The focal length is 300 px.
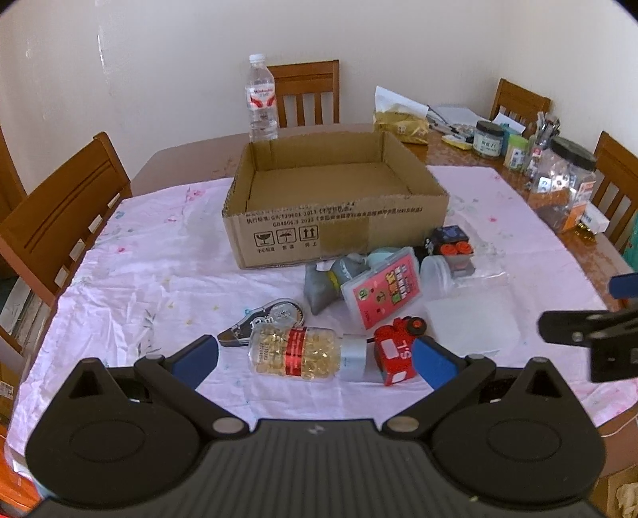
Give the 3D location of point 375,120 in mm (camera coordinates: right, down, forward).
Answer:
(137, -339, 614)

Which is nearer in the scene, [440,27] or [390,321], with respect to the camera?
[390,321]

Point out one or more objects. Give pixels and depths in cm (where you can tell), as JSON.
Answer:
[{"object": "frosted container", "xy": [471, 323], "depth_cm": 23.7}, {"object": "pink card case", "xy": [382, 290], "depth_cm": 27.5}, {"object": "grey soft toy", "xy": [330, 283], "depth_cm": 28.3}, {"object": "red toy truck", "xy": [396, 351], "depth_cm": 23.2}, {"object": "open cardboard box", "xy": [339, 222], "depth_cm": 31.5}, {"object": "water bottle", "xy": [261, 99]}]

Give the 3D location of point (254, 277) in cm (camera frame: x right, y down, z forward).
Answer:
(-7.1, 1.1, 33.7)

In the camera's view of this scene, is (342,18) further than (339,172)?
Yes

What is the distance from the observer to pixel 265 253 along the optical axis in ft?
1.09

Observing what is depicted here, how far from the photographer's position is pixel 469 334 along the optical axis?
0.23 metres

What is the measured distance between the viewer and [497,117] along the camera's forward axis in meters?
1.19

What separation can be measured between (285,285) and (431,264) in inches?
6.16

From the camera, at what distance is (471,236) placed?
0.37 metres

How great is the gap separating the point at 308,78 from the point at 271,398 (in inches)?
51.94

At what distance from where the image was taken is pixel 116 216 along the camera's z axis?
46.4 centimetres

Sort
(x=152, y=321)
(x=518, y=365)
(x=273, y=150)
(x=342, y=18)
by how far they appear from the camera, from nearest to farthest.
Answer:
(x=518, y=365), (x=152, y=321), (x=273, y=150), (x=342, y=18)

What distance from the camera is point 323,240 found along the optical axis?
0.33 metres

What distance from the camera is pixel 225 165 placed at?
0.58m

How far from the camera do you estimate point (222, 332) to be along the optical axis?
273 millimetres

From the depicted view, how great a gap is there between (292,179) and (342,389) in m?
0.36

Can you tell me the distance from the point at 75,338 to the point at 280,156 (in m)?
0.43
